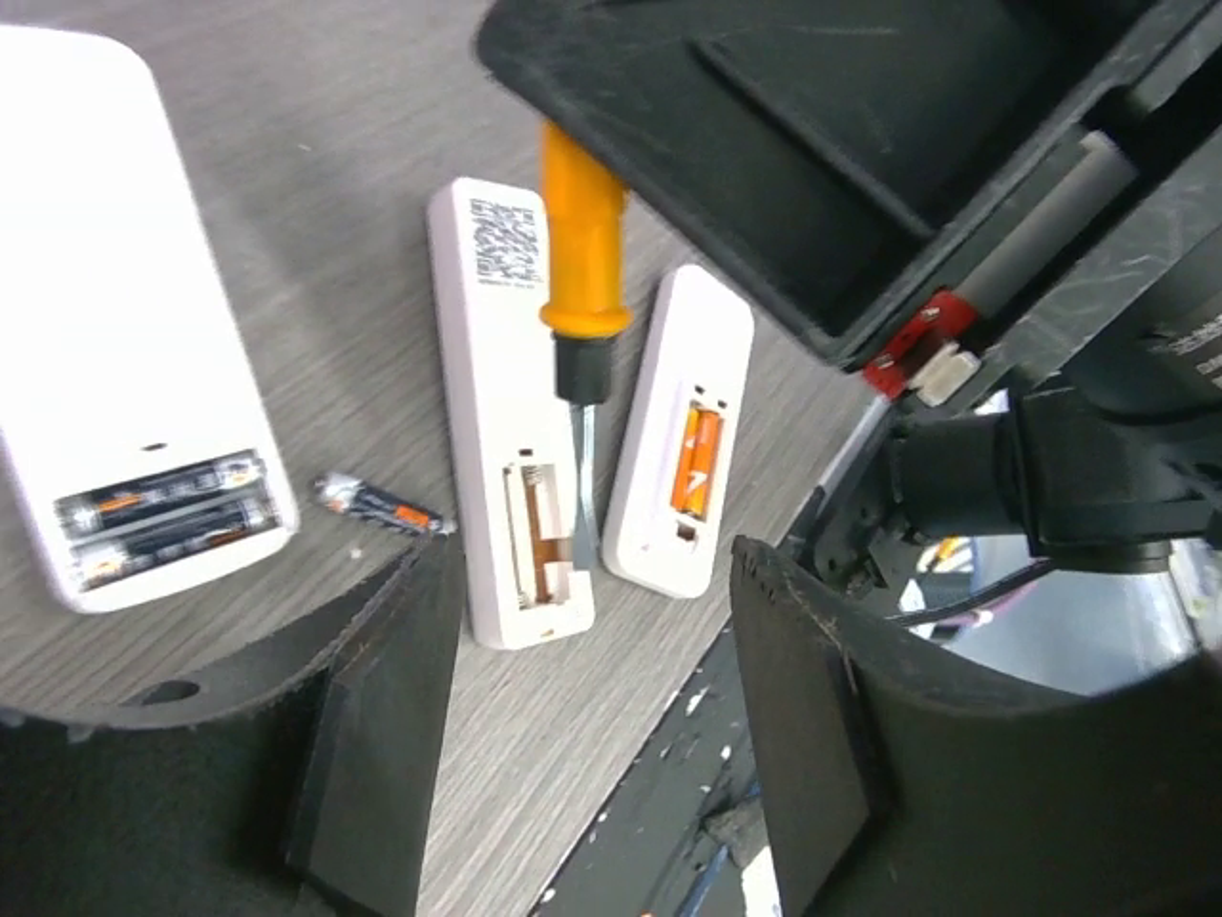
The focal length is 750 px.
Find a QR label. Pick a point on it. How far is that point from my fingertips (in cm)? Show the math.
Where the fingertips would meet: pixel (595, 554), depth ≈ 14.9 cm
QR label: pixel (506, 230), depth ≈ 24.3 cm
Forward = object depth − fingertip depth = 24.3 − 14.9 = 9.4 cm
Right of the fingertips ≈ -3.1 cm
Down from the fingertips ≈ -9.4 cm
Distance = √(forward² + right² + down²) = √(9.4² + (-3.1)² + (-9.4)²) = 13.7 cm
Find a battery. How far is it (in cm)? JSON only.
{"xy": [134, 501], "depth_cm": 17.3}
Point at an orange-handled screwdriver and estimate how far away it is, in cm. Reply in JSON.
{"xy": [583, 314], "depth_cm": 14.5}
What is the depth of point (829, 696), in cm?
8.4
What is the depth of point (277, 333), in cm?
21.2
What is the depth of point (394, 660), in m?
0.10
